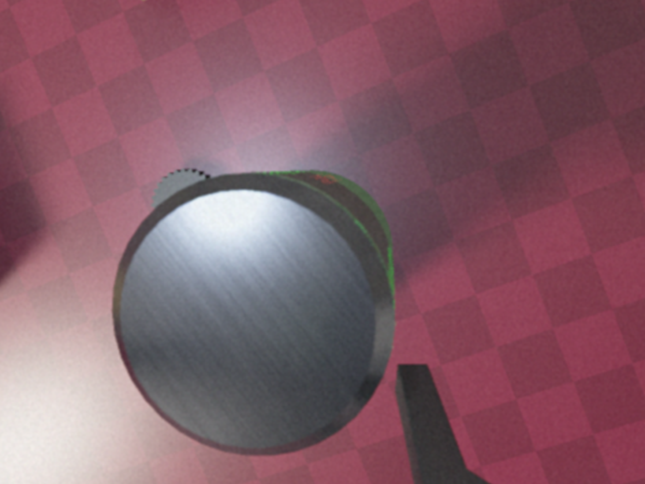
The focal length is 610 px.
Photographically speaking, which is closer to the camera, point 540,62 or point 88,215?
point 540,62

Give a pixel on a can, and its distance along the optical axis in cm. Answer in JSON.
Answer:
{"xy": [258, 308], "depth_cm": 13.3}

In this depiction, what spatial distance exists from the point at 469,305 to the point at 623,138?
0.281 feet

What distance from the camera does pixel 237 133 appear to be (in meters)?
0.252

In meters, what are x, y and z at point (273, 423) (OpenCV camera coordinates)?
(-0.011, 0.041, 0.136)

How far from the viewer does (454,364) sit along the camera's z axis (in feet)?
0.832

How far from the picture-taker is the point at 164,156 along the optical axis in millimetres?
256

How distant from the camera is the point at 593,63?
23.4cm

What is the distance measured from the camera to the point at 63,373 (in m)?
0.274

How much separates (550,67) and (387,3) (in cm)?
6.7

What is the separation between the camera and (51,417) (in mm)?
277

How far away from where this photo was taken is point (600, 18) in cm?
23.2

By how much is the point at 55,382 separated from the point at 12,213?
0.079 metres

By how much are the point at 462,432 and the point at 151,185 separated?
0.168 metres

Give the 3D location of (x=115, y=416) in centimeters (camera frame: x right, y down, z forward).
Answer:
(-9.5, 8.0, 27.3)

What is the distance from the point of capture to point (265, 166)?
0.827ft
